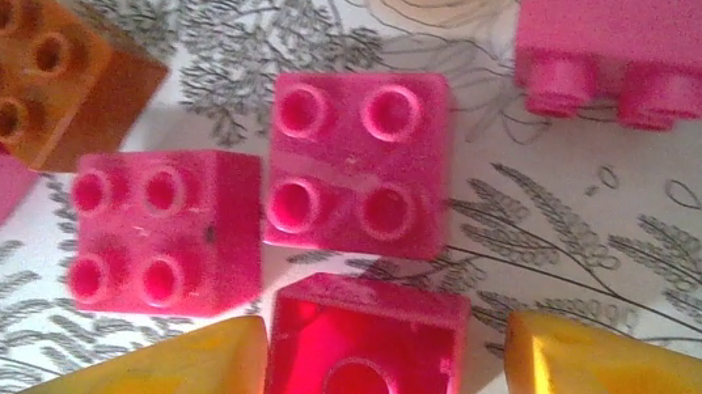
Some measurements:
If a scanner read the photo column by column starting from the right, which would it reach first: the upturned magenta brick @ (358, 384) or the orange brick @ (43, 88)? the upturned magenta brick
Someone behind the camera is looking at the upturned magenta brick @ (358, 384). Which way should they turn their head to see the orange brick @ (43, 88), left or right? left
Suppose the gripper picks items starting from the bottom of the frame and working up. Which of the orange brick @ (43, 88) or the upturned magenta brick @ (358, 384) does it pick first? the upturned magenta brick
